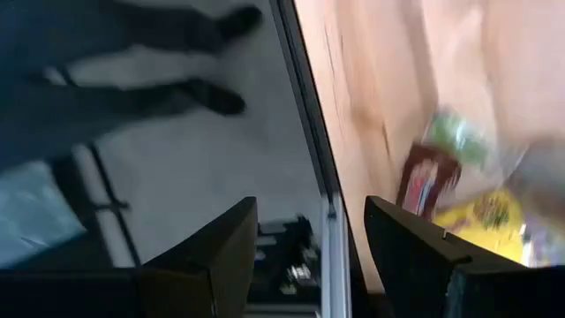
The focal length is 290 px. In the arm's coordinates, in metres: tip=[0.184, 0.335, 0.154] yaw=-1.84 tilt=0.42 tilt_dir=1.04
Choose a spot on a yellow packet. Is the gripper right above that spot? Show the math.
Yellow packet: pixel (481, 212)
Where the gripper would land: (372, 138)
Error right in the picture ~ 0.089 m
Error up in the picture ~ -0.052 m
Picture right, in the arm's axes = (cos(yaw), sin(yaw)) = (cos(-1.84), sin(-1.84)) = (-0.266, -0.964)
Picture up, in the arm's axes = (-sin(yaw), cos(yaw)) = (0.964, -0.266)
Move = error right * picture right + error up * picture up = 0.089 * (-0.266, -0.964) + (-0.052) * (0.964, -0.266) = (-0.074, -0.072) m
Goal = tip + move = (0.184, 0.335) + (-0.074, -0.072) = (0.110, 0.263) m
Length of the move = sqrt((-0.074)**2 + (-0.072)**2) = 0.103 m
Lined up (within 0.02 m)? 0.103 >= 0.02, so no
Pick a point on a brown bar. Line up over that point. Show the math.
Brown bar: pixel (424, 180)
Where the gripper would land: (372, 138)
Error right in the picture ~ 0.044 m
Error up in the picture ~ -0.033 m
Picture right, in the arm's axes = (cos(yaw), sin(yaw)) = (cos(-1.84), sin(-1.84)) = (-0.266, -0.964)
Picture up, in the arm's axes = (-sin(yaw), cos(yaw)) = (0.964, -0.266)
Move = error right * picture right + error up * picture up = 0.044 * (-0.266, -0.964) + (-0.033) * (0.964, -0.266) = (-0.044, -0.034) m
Goal = tip + move = (0.184, 0.335) + (-0.044, -0.034) = (0.140, 0.301) m
Length of the move = sqrt((-0.044)**2 + (-0.034)**2) = 0.056 m
Lined up before the move (within 0.02 m)? 0.056 >= 0.02, so no
